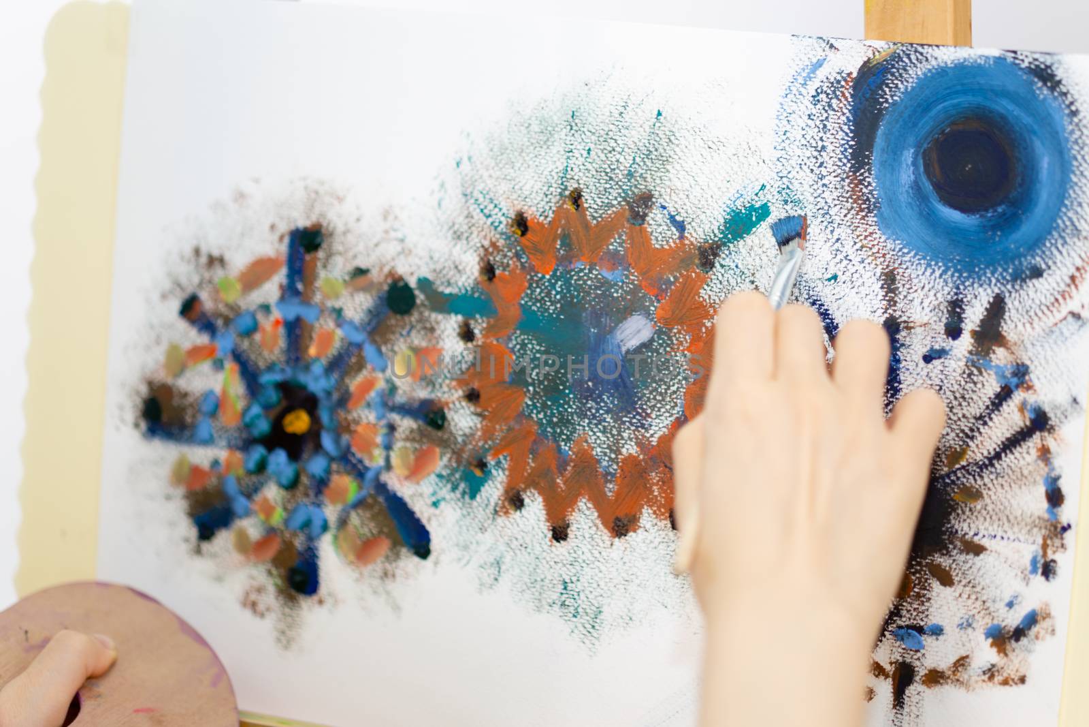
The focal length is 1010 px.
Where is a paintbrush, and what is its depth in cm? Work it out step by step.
Location: (778, 300)
Opposite edges: (680, 574), (800, 214)
Size in pixels = sqrt((800 - 680)^2 + (574 - 214)^2) = 379 px
Actual size ≈ 11.5 cm
Depth = focal length * actual size / size in pixels = 1010 * 11.5 / 379 = 30.6 cm
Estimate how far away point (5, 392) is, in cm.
37.8
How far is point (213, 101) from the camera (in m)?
0.349
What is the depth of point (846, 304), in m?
0.303
